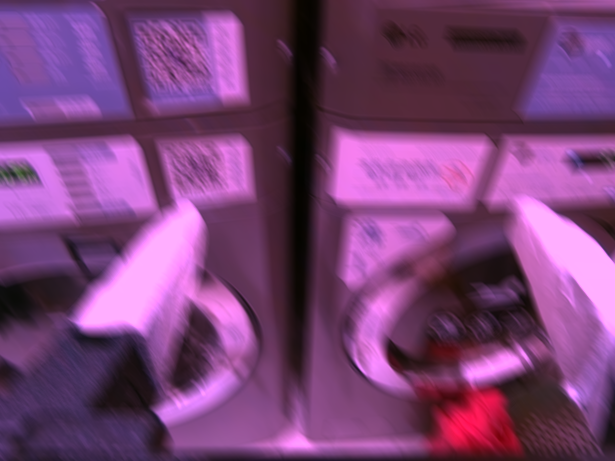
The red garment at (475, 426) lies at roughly 88.2 cm from the camera.
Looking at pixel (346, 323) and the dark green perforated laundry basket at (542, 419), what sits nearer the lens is pixel (346, 323).
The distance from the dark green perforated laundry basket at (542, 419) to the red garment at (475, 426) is 27.6 cm.
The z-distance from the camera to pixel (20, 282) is 60.1 cm.
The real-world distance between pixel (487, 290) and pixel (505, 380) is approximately 32.4 cm.
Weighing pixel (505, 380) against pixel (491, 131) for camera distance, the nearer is pixel (491, 131).
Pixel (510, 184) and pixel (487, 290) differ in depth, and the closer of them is pixel (510, 184).
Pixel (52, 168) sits 46.8 cm from the camera.
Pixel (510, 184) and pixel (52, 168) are 55.4 cm apart.
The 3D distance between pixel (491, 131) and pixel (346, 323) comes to 41.6 cm.
